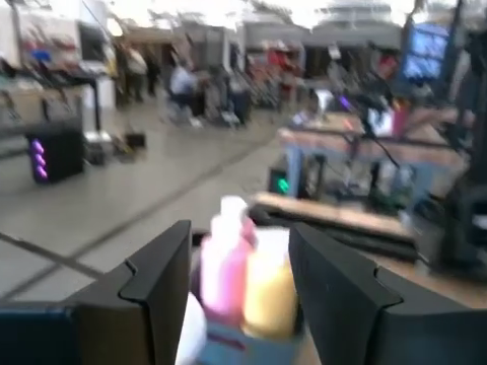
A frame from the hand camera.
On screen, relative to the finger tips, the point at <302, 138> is higher.
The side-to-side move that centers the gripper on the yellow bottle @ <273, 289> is 4.4 cm to the right.
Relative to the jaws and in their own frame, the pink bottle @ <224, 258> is 0.0 cm to the left, 12.2 cm down and 18.2 cm forward.
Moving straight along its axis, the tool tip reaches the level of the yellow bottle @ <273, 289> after 15.7 cm.
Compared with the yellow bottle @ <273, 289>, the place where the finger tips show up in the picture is higher.
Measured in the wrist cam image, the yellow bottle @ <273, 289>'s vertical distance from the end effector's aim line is 13.9 cm down.
